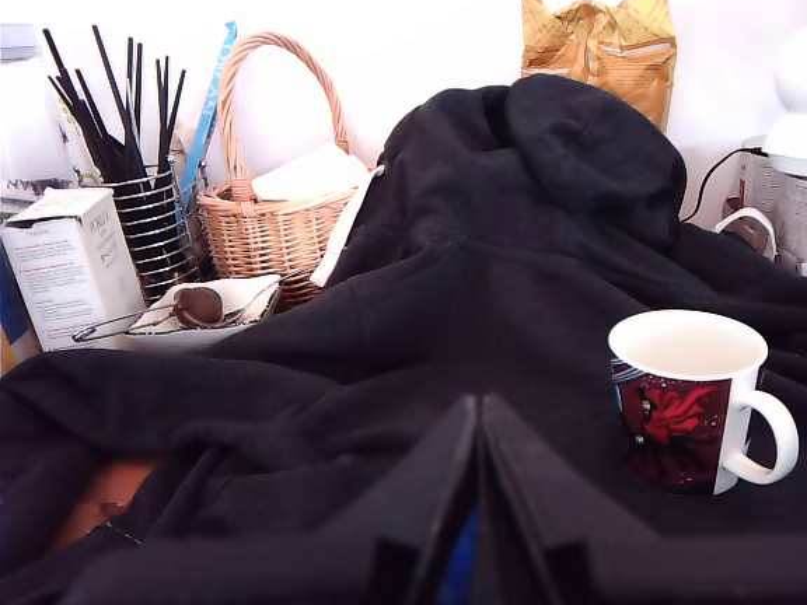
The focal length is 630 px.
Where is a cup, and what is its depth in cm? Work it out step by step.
Location: (702, 436)
Endpoints: (692, 311), (716, 493)
Apparent size = √((716 - 692)² + (493 - 311)²) = 184 px
Physical size ≈ 10.0 cm
Depth = focal length × physical size / apparent size = 630 × 10.0 / 184 = 34.2 cm
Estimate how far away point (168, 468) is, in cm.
39.5
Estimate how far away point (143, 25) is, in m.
0.71
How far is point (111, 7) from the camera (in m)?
0.71
